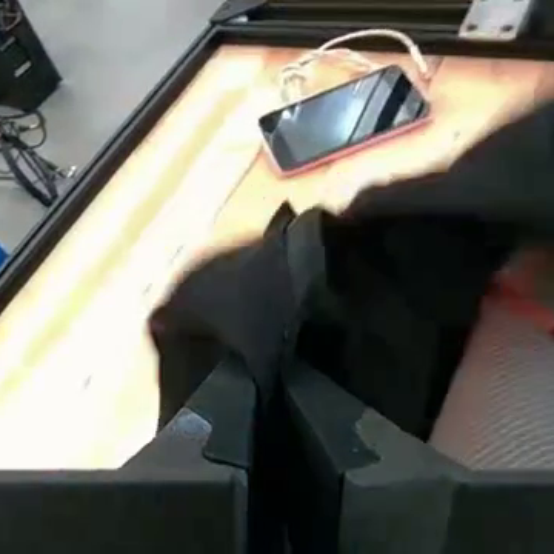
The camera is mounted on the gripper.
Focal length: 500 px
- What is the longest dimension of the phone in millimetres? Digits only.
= 151
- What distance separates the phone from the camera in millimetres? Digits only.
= 466
